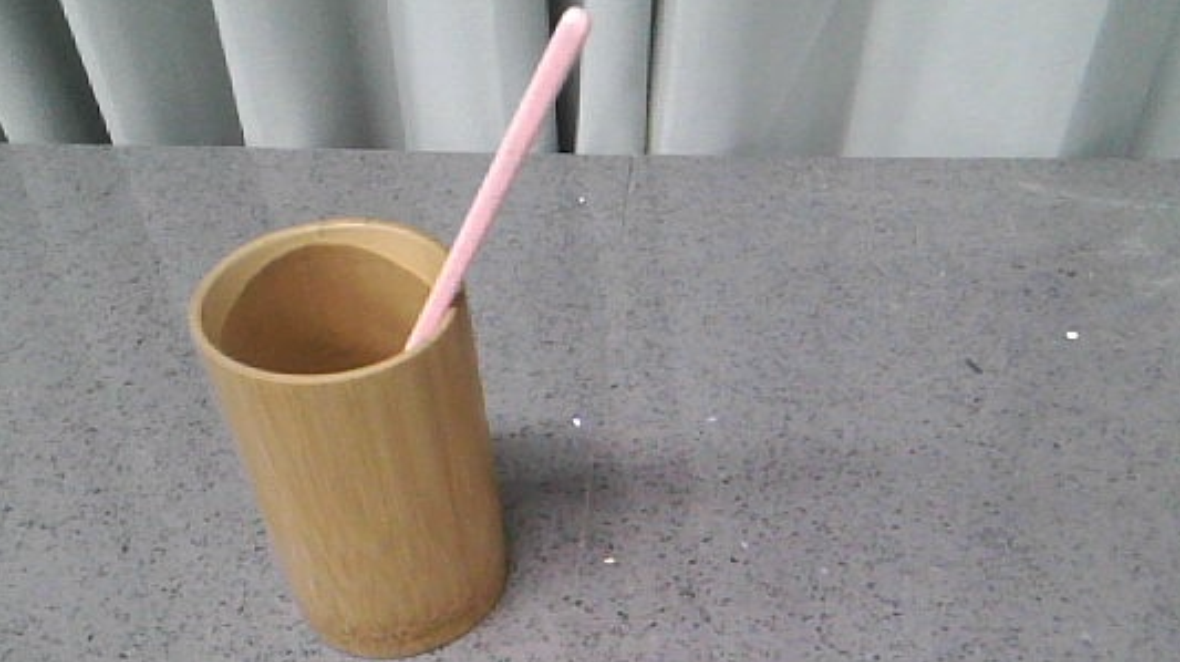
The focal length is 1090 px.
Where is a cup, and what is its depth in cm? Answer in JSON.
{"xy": [359, 437], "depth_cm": 30.5}
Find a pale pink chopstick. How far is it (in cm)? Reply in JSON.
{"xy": [572, 27], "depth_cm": 25.3}
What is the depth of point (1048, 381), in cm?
48.5
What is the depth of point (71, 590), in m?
0.410
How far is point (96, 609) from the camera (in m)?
0.403
